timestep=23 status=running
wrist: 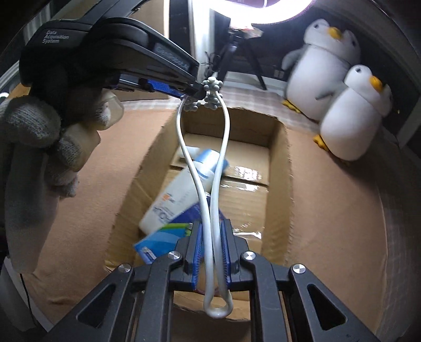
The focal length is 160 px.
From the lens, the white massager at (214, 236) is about 0.10 m away.
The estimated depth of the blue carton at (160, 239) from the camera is 0.17 m.
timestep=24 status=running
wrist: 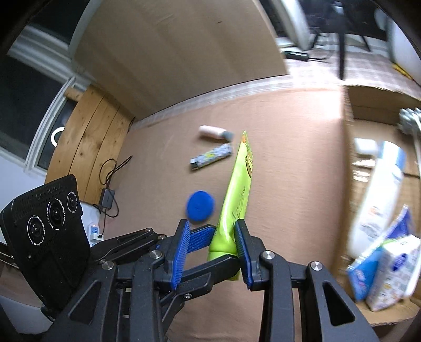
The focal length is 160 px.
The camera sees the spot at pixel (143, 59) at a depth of 0.31 m.
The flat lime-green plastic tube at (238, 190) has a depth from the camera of 0.14 m.
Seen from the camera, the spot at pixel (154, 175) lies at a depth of 0.38 m.
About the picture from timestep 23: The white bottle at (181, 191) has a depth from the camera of 0.20 m.
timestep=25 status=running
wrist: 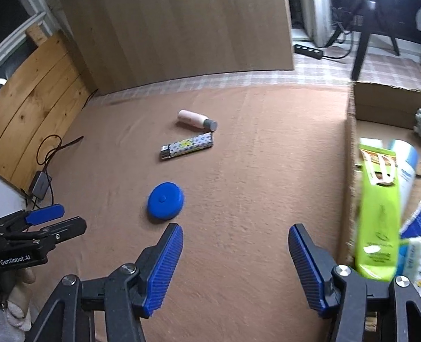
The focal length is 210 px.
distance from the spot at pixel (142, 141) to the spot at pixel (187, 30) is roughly 0.24 m
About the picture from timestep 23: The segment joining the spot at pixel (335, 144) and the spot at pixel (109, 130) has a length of 0.49 m.
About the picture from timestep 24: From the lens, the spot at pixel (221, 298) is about 0.20 m away.
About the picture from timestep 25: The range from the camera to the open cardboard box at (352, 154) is 0.17 m.
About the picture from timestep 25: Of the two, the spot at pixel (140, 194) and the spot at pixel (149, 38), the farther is the spot at pixel (149, 38).
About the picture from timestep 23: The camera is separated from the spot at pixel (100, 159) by 0.27 m.
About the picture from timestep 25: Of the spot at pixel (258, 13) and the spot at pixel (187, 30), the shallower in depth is the spot at pixel (258, 13).
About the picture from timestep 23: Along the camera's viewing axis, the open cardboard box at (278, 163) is 0.21 m out.
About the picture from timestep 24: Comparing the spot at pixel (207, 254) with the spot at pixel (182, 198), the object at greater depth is the spot at pixel (182, 198).
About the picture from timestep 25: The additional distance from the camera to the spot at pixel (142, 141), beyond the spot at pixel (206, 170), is 0.08 m.
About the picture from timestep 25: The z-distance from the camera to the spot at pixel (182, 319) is 0.20 m.
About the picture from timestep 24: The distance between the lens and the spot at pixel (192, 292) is 0.08 m.
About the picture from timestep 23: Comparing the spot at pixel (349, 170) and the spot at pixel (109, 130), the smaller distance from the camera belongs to the spot at pixel (349, 170).
